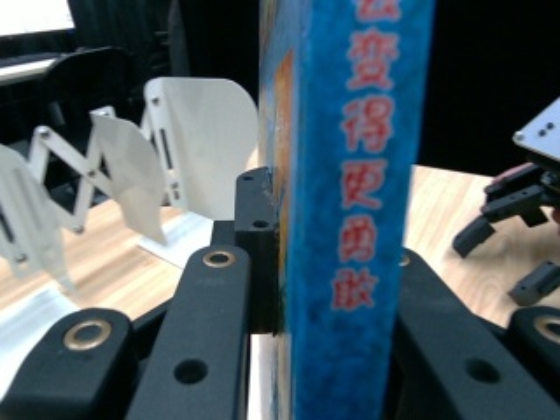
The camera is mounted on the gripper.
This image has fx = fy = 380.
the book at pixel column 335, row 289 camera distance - 5cm.
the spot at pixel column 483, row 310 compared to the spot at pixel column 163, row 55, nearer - The spot at pixel column 483, row 310.
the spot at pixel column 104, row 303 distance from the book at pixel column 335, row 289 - 35cm.
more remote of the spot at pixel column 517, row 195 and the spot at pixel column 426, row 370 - The spot at pixel column 517, row 195.
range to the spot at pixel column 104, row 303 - 34cm.
